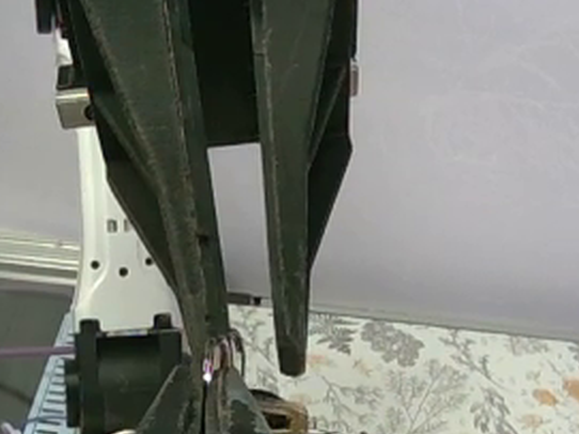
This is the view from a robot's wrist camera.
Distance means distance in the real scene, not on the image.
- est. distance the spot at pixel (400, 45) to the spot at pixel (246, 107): 0.573 m
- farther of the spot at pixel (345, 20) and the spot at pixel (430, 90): the spot at pixel (430, 90)
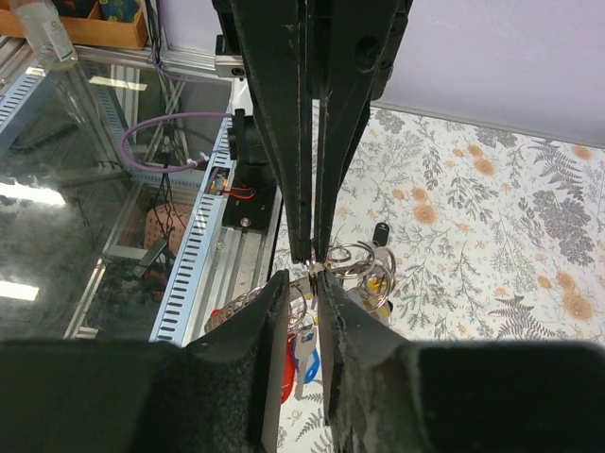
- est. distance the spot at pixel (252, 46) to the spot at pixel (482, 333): 0.528 m
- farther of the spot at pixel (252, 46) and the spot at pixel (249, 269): the spot at pixel (249, 269)
